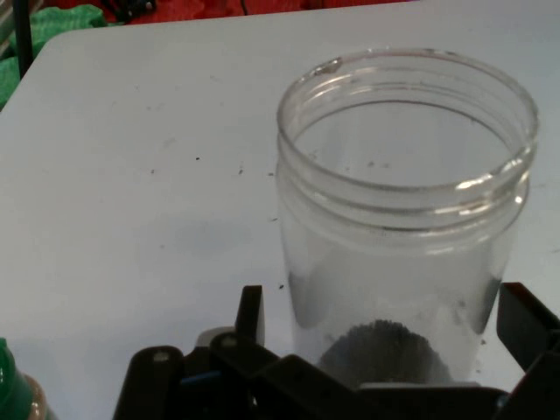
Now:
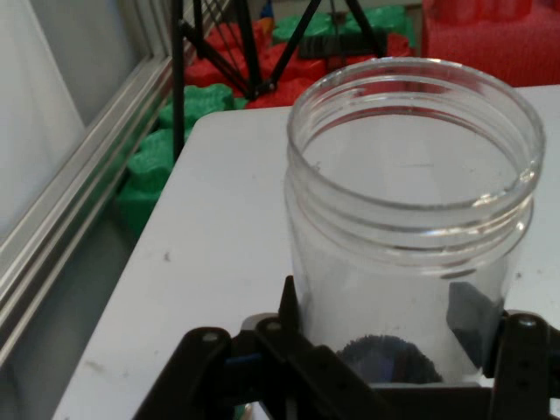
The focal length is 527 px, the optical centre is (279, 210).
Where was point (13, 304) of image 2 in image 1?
out of view
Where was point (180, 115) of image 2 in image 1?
[25, 33]
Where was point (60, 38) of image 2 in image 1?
out of view
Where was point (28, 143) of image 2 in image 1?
out of view
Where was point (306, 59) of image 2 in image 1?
out of view
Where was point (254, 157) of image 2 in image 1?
[116, 80]
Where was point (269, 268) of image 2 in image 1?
[124, 213]
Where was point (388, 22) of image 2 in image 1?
out of view
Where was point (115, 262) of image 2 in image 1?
out of view
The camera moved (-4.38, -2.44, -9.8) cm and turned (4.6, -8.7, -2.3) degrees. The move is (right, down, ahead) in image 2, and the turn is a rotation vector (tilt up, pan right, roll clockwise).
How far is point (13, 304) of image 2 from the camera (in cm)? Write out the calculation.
In image 1: out of view, so can't triangulate
Estimated depth ~ 54.7 cm
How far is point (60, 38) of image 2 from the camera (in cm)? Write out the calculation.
In image 1: out of view, so can't triangulate
Estimated depth ~ 79.0 cm
